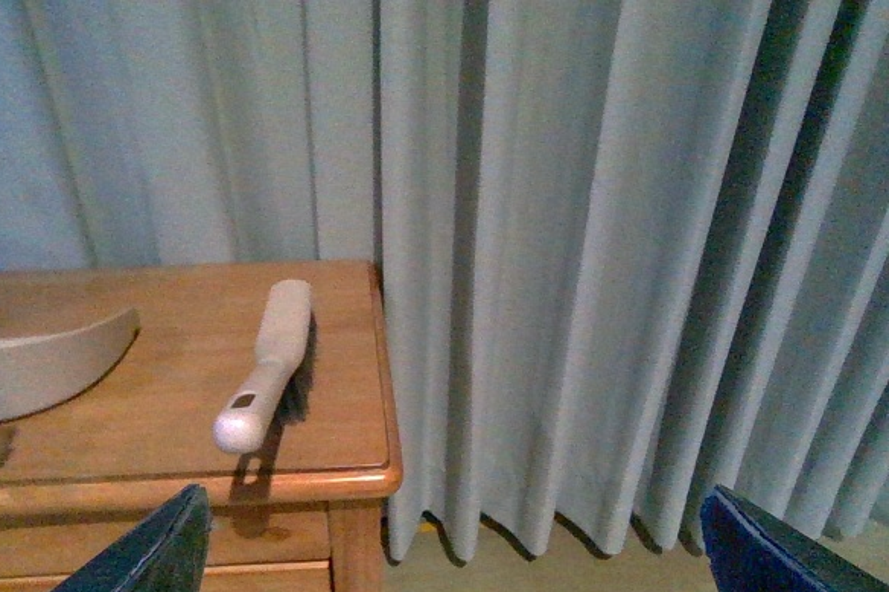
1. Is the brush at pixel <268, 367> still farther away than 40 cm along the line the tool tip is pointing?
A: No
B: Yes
A
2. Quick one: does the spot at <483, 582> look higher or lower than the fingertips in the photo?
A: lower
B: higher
A
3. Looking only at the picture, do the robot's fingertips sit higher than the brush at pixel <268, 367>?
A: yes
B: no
B
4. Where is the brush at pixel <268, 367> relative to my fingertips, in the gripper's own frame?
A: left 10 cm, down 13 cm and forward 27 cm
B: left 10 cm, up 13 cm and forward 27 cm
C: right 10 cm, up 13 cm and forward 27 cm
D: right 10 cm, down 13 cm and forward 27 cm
A
